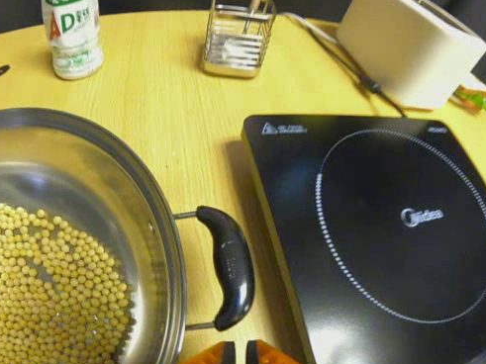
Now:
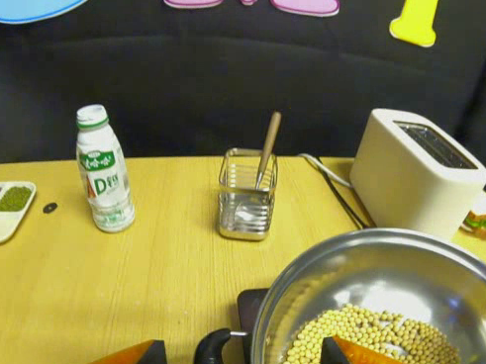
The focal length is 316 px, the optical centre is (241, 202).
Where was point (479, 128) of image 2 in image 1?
hidden
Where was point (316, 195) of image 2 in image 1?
[304, 46]
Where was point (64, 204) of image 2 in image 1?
[18, 64]
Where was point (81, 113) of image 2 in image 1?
out of view
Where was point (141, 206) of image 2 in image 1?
[110, 50]
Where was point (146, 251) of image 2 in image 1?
[119, 94]
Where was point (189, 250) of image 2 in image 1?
[169, 91]
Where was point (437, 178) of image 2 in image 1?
[439, 30]
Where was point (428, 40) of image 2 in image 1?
out of view
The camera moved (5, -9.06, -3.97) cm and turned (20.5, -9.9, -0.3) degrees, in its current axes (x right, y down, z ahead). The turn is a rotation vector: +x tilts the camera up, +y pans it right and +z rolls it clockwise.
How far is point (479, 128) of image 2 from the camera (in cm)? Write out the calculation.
Same point in image 1: hidden, so can't triangulate
Depth ≈ 76.2 cm
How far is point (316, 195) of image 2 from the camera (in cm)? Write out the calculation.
Same point in image 1: (304, 46)
Lens distortion: too large to triangulate
Depth ≈ 53.4 cm
